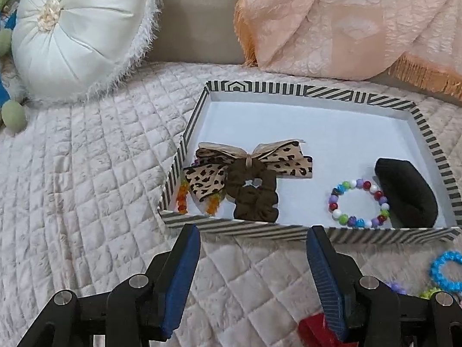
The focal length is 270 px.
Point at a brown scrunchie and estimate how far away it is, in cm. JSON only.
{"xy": [256, 203], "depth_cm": 25.0}
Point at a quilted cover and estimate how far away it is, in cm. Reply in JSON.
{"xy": [55, 209], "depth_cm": 26.5}
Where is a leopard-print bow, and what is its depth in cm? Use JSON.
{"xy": [206, 177], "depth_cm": 28.6}
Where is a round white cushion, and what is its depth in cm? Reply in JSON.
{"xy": [86, 14], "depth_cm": 33.6}
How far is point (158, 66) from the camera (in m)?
0.514
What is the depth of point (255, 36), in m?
0.443
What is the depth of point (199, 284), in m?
0.220
